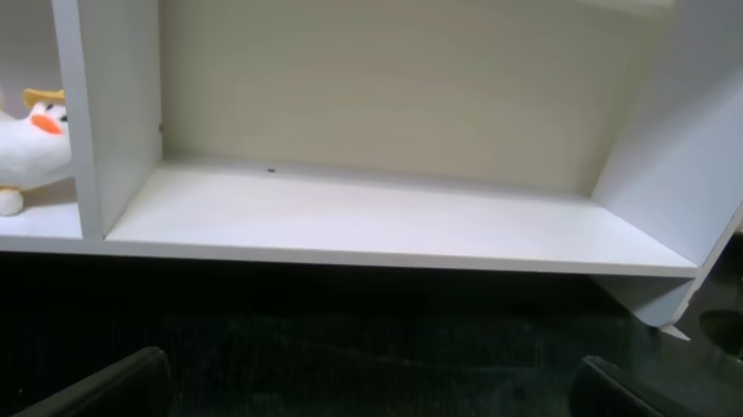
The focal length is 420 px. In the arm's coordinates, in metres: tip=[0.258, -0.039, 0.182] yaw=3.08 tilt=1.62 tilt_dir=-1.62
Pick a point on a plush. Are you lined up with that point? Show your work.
Plush: pixel (9, 136)
Where the gripper would land if lowered vertically: below the picture
Gap right in the picture ≈ -0.253 m
Gap up in the picture ≈ 0.206 m
Picture right, in the arm's axes = (cos(yaw), sin(yaw)) = (cos(3.08), sin(3.08)) = (-0.998, 0.062)
Picture up, in the arm's axes = (-sin(yaw), cos(yaw)) = (-0.062, -0.998)
Move = gap right × picture right + gap up × picture up = -0.253 × (-0.998, 0.062) + 0.206 × (-0.062, -0.998) = (0.240, -0.221) m
New position = tip + move = (0.258, -0.039) + (0.240, -0.221) = (0.498, -0.260) m
Length of the move = √(0.240² + (-0.221)²) = 0.326 m
Lined up (within 0.02 m)? 0.326 ≥ 0.02, so no
